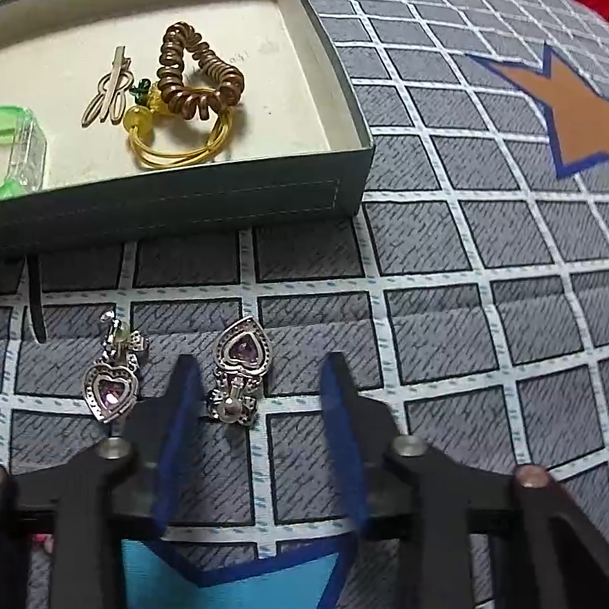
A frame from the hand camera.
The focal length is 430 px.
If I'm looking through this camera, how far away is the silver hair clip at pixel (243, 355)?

Approximately 12.9cm.

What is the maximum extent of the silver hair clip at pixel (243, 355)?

Approximately 3.4cm.

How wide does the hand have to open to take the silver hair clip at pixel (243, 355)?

Approximately 1.5cm.

